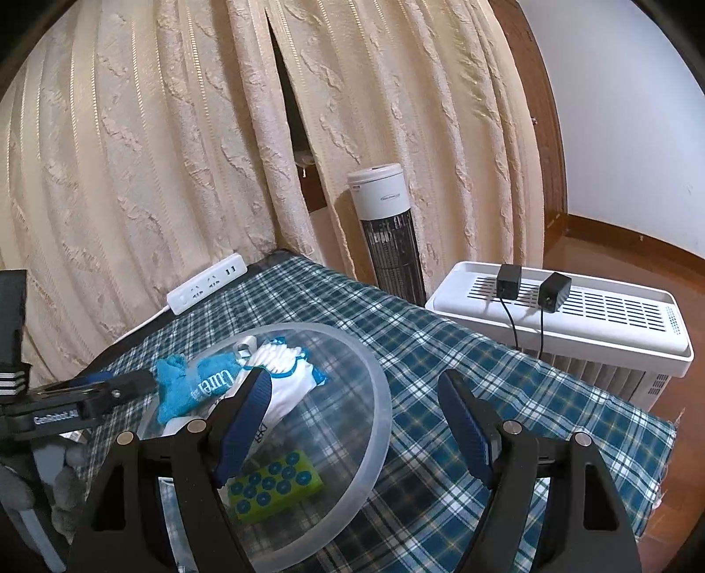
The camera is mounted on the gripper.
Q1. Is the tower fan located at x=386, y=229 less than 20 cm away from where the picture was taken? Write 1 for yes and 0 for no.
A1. 0

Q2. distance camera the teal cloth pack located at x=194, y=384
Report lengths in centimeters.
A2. 19.1 cm.

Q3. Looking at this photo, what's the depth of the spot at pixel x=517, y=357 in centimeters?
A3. 17.7 cm.

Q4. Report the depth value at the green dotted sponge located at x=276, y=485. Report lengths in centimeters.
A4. 13.3 cm.

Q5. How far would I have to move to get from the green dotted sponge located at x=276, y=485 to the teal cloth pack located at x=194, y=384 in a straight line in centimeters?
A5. 11.2 cm.

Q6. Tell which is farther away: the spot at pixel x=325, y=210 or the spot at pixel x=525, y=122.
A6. The spot at pixel x=525, y=122.

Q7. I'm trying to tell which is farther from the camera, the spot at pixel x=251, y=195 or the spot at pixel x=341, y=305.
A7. The spot at pixel x=251, y=195.

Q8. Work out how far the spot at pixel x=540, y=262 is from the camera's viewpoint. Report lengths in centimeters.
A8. 101.9 cm.

